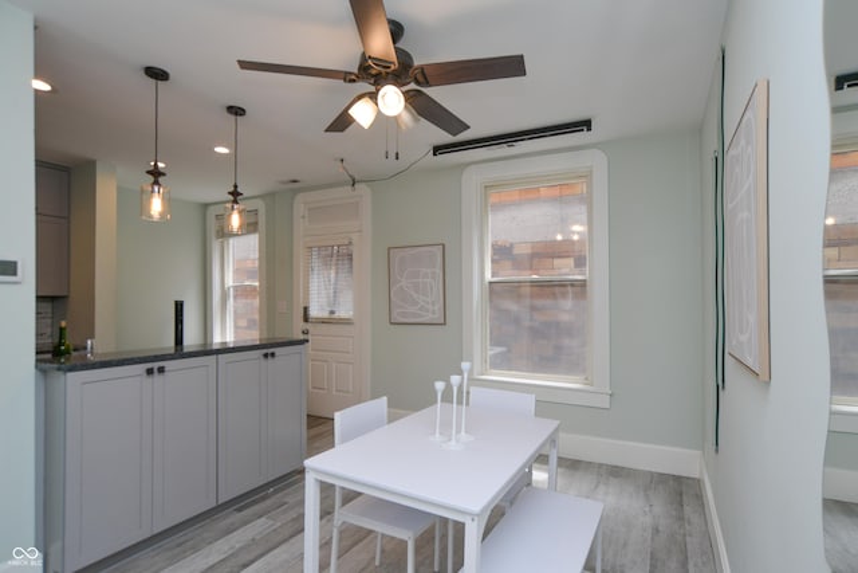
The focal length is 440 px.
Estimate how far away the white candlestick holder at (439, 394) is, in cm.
193.5
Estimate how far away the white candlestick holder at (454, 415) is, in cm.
183.8
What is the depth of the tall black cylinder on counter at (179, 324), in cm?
289.1
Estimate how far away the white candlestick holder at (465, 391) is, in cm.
194.4
